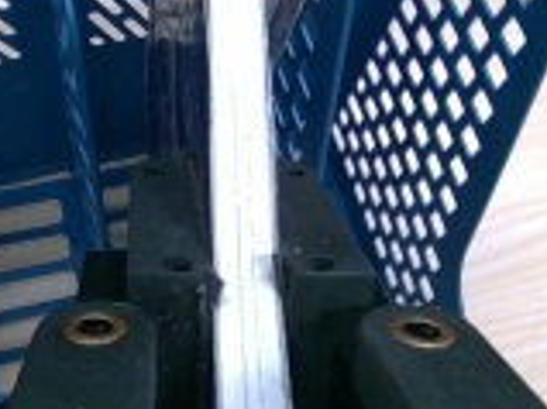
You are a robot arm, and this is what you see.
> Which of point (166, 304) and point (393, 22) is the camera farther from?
Point (393, 22)
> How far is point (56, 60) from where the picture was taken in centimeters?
About 35.8cm
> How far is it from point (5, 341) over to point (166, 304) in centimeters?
About 38.0cm
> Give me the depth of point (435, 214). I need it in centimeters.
About 39.4cm
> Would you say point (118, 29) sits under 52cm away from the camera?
Yes
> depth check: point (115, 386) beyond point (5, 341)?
No
